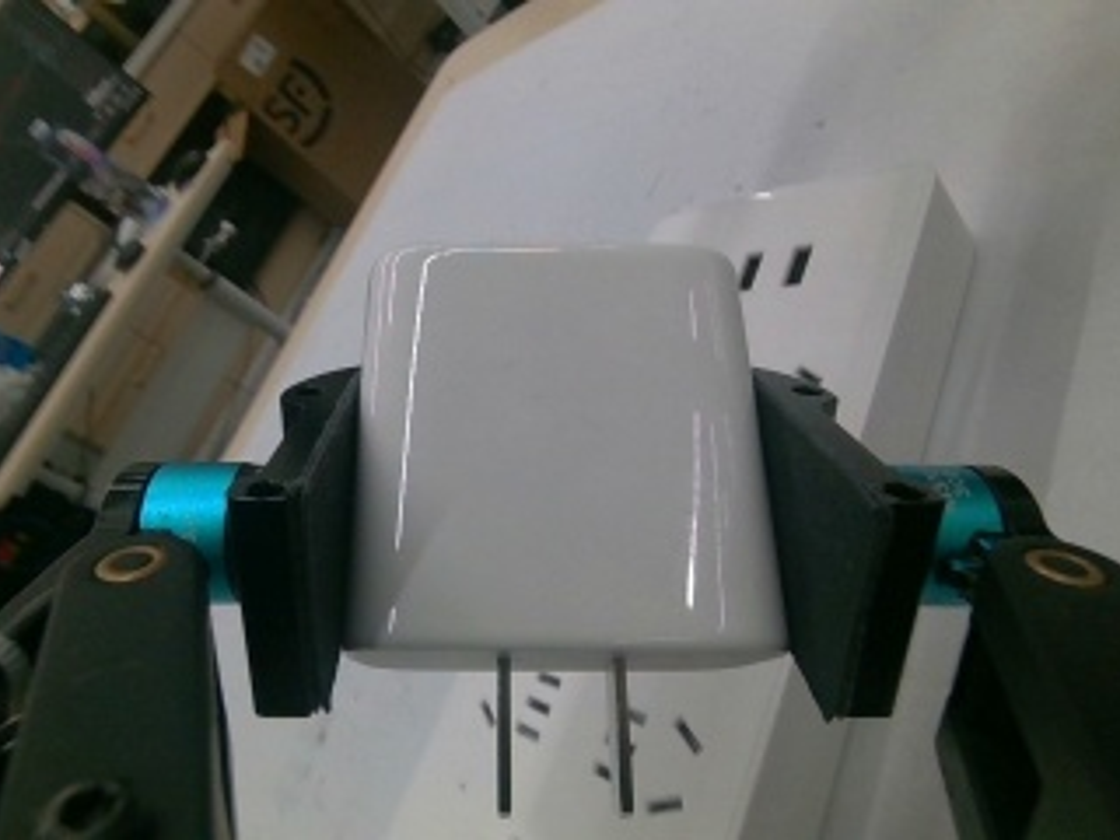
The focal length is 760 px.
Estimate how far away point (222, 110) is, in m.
2.492
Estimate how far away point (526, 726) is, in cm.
17.8
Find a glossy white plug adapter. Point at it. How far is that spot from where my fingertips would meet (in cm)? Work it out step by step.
Where the fingertips would meet: pixel (548, 469), depth ≈ 11.4 cm
Glossy white plug adapter: pixel (561, 530), depth ≈ 7.4 cm
Ahead = object depth - fingertip depth = 7.4 - 11.4 = -4.0 cm
Right of the fingertips ≈ -0.2 cm
Down from the fingertips ≈ 0.3 cm
Total distance = √(ahead² + right² + down²) = √((-4.0)² + (-0.2)² + 0.3²) = 4.0 cm
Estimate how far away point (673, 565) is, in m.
0.073
